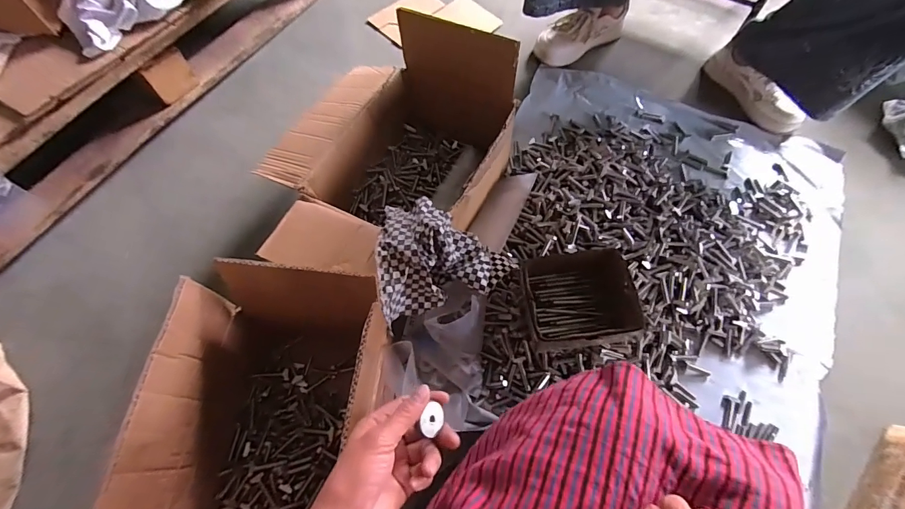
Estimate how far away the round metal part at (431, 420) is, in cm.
35.4
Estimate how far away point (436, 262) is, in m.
0.557
